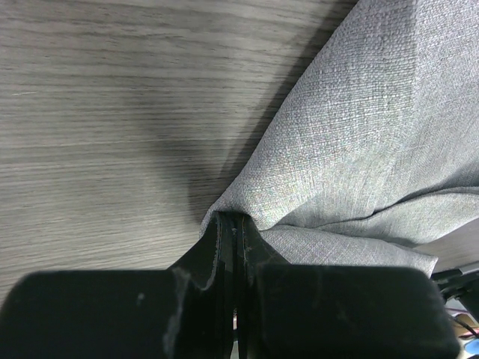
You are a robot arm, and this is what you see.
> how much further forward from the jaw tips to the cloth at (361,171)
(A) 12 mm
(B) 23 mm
B
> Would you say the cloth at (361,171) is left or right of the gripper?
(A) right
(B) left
A
